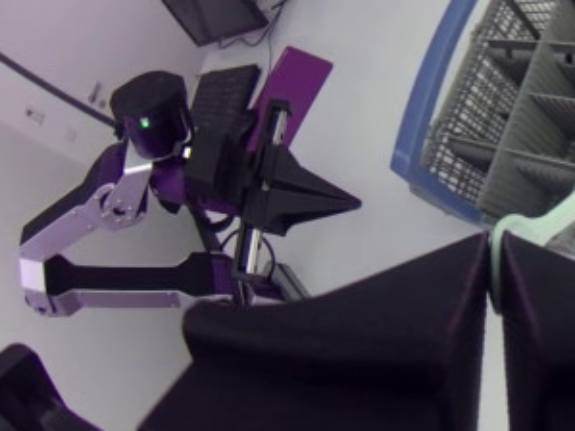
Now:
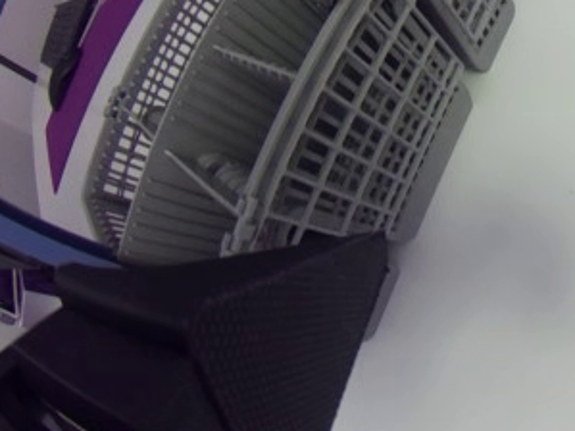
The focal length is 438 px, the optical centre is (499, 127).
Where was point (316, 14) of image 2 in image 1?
[566, 75]
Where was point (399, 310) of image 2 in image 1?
out of view
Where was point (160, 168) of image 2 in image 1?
[496, 159]
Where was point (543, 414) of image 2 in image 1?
out of view
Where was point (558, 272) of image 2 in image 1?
out of view
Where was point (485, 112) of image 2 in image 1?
out of view
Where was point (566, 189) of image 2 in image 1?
out of view
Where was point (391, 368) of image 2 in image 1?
out of view
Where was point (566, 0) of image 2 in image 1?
out of view
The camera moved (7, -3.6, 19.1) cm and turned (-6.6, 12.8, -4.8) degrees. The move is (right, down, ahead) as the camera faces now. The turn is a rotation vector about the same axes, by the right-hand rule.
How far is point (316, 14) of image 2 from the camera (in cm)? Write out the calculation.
Match in image 1: (566, 75)
Lens distortion: too large to triangulate
Depth by eye ≈ 19.6 cm
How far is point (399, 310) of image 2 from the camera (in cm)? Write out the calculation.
Match in image 1: out of view, so can't triangulate
Depth by eye ≈ 21.1 cm
